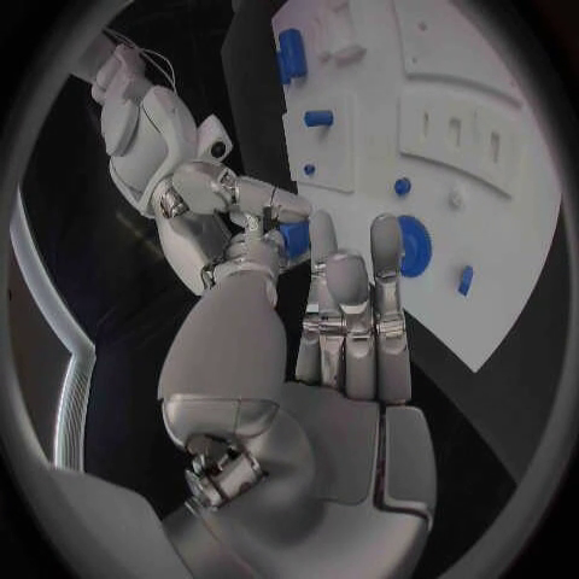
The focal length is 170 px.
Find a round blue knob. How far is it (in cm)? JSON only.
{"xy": [415, 235], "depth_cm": 13.9}
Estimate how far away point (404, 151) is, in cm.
11.5
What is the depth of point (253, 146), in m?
0.417
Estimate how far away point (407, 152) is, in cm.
11.4
